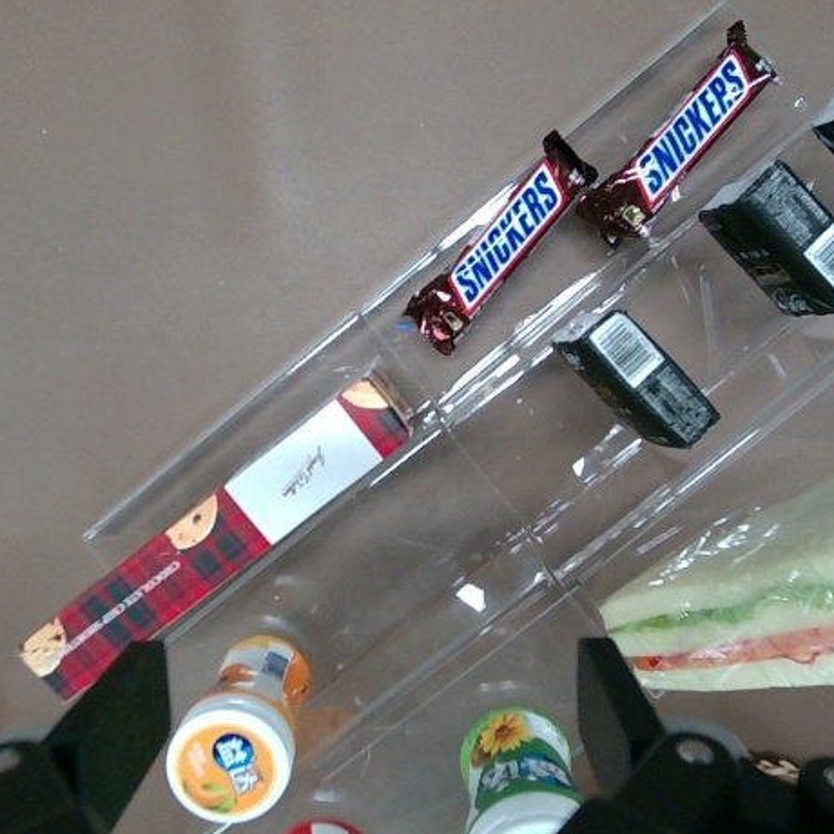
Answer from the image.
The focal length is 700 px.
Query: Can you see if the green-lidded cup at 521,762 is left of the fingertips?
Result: no
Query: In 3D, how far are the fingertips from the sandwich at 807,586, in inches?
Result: 7 in in a straight line.
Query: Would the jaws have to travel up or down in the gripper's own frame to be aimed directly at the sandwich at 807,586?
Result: To aim directly at the sandwich at 807,586, the end effector must shift, in its own frame, down.
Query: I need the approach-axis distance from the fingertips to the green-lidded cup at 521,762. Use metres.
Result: 0.12 m or so.
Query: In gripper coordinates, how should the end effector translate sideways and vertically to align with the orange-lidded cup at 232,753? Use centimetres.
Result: Move the gripper 7 cm to the left and 12 cm down.
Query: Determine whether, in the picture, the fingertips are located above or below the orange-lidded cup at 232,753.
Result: In the picture, the fingertips are above the orange-lidded cup at 232,753.
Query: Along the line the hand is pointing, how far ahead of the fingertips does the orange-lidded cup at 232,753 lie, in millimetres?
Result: Roughly 137 mm ahead of the tips.
